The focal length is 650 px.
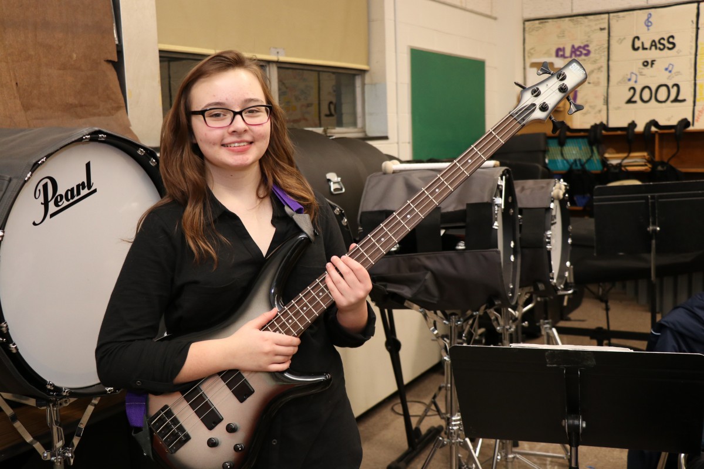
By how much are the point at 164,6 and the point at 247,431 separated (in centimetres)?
200

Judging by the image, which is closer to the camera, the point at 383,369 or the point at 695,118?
the point at 383,369

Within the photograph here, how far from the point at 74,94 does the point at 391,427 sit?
2.32 m

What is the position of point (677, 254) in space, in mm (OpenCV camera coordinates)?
(1718, 104, 3443)

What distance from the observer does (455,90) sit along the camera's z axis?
4879mm

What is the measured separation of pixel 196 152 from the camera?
144 cm

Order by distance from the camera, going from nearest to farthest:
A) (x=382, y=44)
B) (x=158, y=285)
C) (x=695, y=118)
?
(x=158, y=285), (x=382, y=44), (x=695, y=118)

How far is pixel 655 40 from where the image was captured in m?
5.77

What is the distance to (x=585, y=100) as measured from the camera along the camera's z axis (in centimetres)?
613

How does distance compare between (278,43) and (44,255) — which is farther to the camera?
(278,43)

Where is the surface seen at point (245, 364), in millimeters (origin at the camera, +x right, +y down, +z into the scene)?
(-216, 264, 1323)

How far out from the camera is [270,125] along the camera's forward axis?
142 cm

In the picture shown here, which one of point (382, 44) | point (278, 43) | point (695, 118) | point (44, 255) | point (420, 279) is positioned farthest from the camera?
point (695, 118)

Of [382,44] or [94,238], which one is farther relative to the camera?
[382,44]

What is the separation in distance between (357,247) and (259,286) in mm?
245

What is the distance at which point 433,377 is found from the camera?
13.9 ft

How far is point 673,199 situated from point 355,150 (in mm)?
1673

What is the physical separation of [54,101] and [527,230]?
174 cm

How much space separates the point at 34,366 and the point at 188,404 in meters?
0.41

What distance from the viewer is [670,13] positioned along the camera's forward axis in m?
5.68

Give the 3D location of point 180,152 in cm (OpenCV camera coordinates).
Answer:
(-37, -18, 142)

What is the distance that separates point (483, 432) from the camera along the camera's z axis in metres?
1.84

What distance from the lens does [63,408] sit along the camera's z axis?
200 centimetres
